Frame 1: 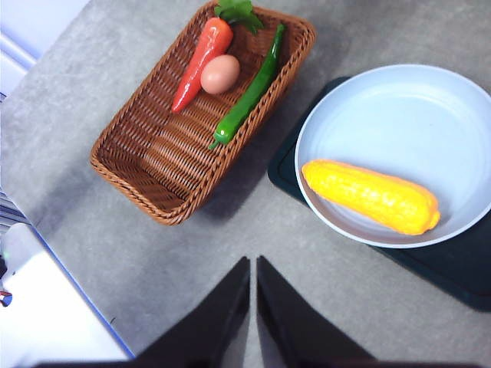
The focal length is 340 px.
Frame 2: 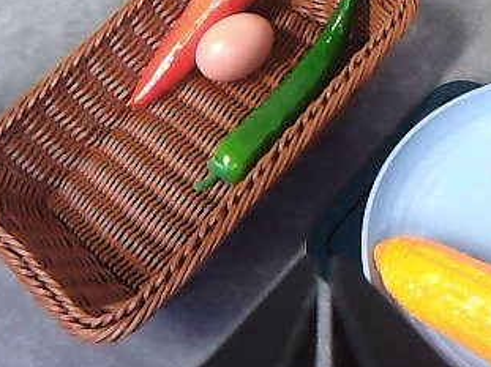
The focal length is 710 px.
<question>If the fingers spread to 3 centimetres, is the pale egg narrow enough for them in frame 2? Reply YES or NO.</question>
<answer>NO</answer>
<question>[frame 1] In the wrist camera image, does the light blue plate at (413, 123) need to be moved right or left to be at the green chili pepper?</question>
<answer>left</answer>
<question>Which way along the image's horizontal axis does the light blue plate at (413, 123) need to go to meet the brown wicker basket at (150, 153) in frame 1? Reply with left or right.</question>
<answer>left</answer>
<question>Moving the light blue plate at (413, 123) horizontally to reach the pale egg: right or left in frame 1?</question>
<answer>left</answer>
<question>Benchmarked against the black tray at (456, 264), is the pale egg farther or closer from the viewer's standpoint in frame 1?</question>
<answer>farther</answer>
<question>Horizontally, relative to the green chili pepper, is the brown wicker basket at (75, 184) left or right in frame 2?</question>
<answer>left</answer>
